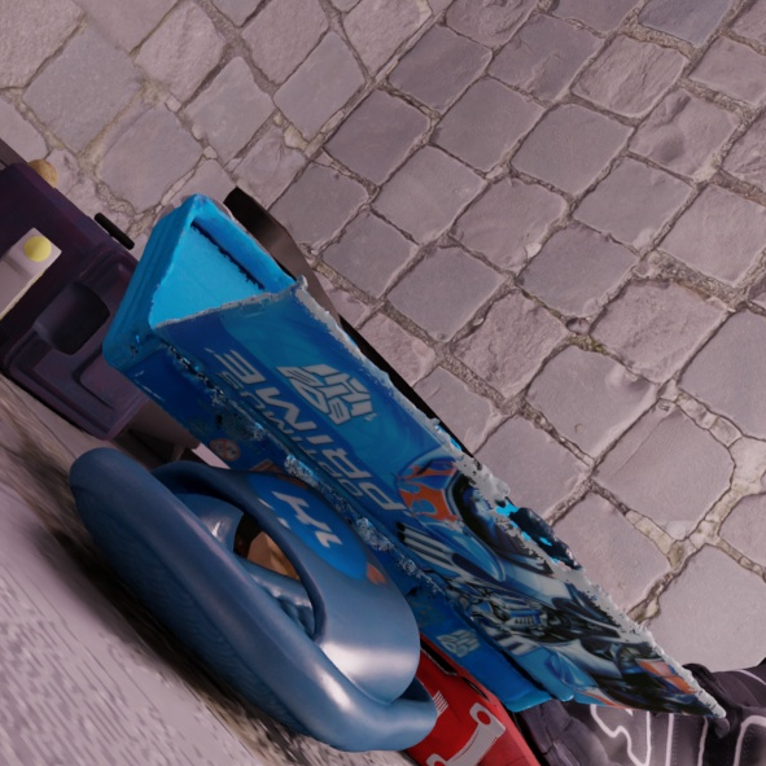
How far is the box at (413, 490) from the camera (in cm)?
45.1
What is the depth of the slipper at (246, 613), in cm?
39.2
